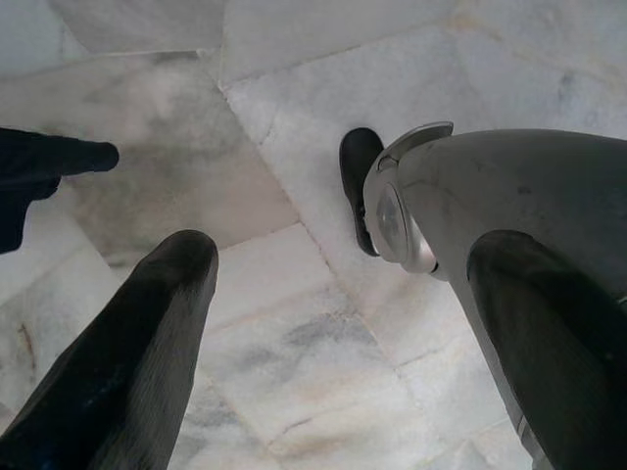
Input: For the surface at (x=518, y=365) and the surface at (x=279, y=232), whose distance to the camera is larger?
[a] the surface at (x=518, y=365)
[b] the surface at (x=279, y=232)
Output: b
Input: From this vantage point, how far off is the surface at (x=174, y=53)?
[a] 34.8 cm
[b] 53.0 cm
Output: b
Input: Let me check the distance from the surface at (x=518, y=365) to the surface at (x=72, y=239).
[a] 262.4 cm
[b] 130.8 cm
[c] 65.2 cm
Output: c
Input: Along the viewing direction, how far away is the surface at (x=61, y=93)?
[a] 107.2 cm
[b] 54.0 cm
Output: b
Input: How far back from the lens is the surface at (x=599, y=84)?
[a] 151.4 cm
[b] 55.9 cm
[c] 92.0 cm
Output: b
Input: depth of the surface at (x=72, y=239)
[a] 58.5 cm
[b] 15.5 cm
[c] 30.2 cm
Output: a
Input: If I'm looking through this camera, how far away is the surface at (x=337, y=352)?
[a] 132.4 cm
[b] 30.5 cm
[c] 63.6 cm
Output: c
Input: Distance from the surface at (x=174, y=53) to the surface at (x=599, y=84)?
[a] 59.8 cm
[b] 86.9 cm
Output: a
